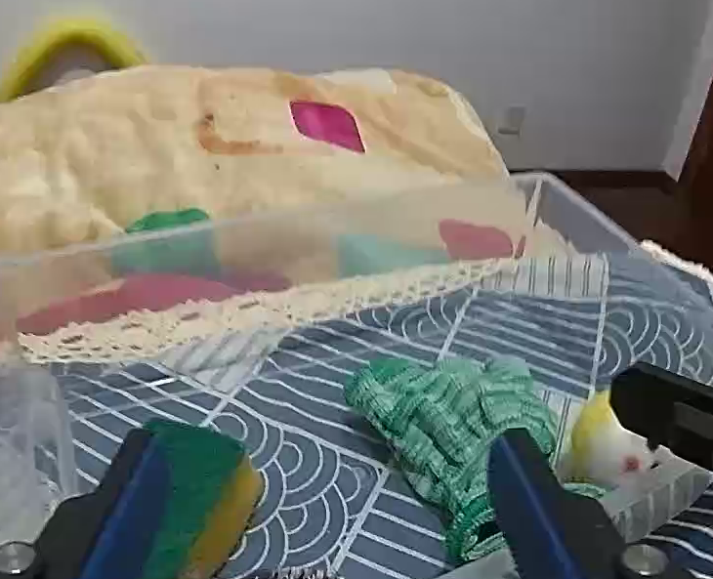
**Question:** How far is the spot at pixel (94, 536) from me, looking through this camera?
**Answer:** Roughly 0.081 m.

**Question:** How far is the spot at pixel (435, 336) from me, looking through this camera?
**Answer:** Roughly 0.289 m.

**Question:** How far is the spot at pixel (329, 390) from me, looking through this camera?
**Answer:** Roughly 0.255 m.

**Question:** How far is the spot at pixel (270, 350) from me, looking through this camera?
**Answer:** Roughly 0.272 m.

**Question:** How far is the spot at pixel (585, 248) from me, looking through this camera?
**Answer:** Roughly 0.263 m.

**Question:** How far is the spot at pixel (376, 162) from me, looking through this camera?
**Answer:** Roughly 0.669 m.

